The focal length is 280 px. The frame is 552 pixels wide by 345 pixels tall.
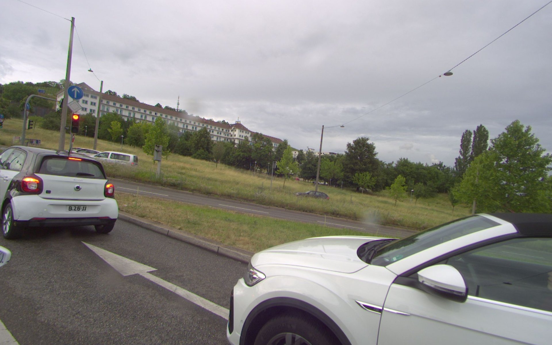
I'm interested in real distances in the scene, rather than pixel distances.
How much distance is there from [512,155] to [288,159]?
92.0ft

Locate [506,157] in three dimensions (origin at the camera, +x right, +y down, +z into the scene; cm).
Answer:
(2083, -201, 2575)

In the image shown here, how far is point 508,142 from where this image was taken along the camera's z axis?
25531mm

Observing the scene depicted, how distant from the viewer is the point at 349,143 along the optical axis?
77.4m

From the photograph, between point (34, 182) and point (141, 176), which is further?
point (141, 176)

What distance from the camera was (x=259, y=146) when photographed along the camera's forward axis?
261 feet

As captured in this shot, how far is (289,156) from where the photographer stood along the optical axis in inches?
1827

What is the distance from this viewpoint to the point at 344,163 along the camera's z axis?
76.6 metres

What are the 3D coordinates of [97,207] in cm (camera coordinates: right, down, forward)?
(-340, 50, 536)

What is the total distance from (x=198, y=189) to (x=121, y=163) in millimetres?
11663

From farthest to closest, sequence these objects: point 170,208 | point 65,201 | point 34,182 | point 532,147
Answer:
point 532,147, point 170,208, point 34,182, point 65,201

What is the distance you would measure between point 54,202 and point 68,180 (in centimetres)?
42

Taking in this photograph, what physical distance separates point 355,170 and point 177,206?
69.0m

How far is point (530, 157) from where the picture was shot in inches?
988

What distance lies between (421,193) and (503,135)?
4548cm

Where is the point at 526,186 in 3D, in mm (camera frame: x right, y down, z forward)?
(21579, 544, 24537)

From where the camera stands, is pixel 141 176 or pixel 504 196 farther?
pixel 504 196

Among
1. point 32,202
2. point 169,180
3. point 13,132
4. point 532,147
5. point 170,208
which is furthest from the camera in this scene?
point 13,132

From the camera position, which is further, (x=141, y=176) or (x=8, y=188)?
(x=141, y=176)

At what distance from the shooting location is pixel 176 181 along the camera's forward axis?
826 inches

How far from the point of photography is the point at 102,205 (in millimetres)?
5420

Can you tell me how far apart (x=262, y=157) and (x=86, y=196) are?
245 feet

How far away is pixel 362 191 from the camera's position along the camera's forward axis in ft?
257
